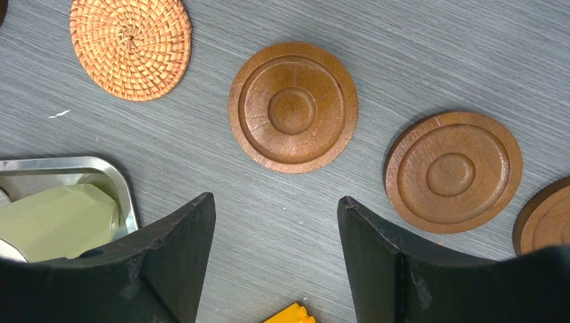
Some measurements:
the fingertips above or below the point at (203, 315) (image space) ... above
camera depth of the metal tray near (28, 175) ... 30 cm
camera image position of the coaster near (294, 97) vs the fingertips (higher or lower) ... higher
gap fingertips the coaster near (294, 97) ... 12 cm
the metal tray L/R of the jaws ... left
